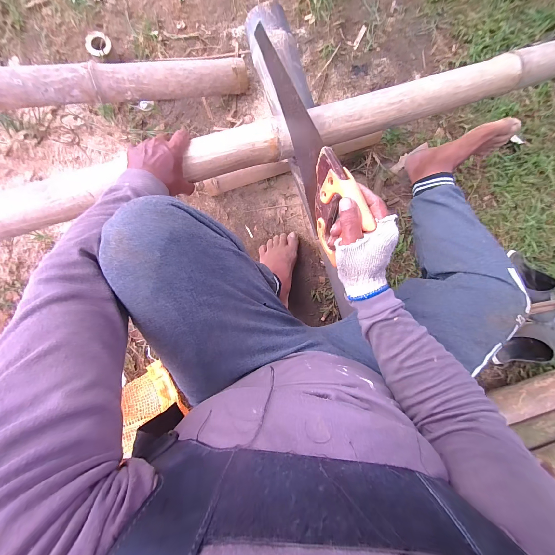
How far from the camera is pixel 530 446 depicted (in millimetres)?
682

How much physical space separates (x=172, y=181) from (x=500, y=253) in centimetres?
60.8

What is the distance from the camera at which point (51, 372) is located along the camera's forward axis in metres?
0.179

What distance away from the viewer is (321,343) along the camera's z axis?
0.398 m

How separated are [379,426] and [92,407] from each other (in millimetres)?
246

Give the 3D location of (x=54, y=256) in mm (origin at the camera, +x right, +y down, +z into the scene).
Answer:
(-221, -21, 246)

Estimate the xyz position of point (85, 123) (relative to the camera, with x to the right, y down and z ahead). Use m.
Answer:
(-0.528, -0.422, 0.683)

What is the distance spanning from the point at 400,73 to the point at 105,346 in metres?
1.038

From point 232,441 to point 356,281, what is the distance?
0.764ft

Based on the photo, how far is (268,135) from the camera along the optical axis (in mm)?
472

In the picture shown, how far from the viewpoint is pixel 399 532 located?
0.486ft

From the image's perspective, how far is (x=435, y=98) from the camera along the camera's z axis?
1.733 feet

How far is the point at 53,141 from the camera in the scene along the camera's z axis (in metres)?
0.663

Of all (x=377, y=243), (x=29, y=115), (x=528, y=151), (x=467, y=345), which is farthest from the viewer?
(x=528, y=151)

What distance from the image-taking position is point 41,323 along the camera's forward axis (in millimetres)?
204

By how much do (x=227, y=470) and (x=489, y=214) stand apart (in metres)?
0.934

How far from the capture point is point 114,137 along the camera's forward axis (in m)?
0.678

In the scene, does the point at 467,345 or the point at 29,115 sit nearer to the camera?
the point at 467,345

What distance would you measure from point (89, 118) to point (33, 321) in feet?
2.453

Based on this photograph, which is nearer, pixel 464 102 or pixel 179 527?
pixel 179 527

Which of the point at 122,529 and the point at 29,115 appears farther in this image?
the point at 29,115

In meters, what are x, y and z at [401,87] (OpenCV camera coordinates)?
(0.256, -0.393, 0.515)

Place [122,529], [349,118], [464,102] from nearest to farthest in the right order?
[122,529], [349,118], [464,102]
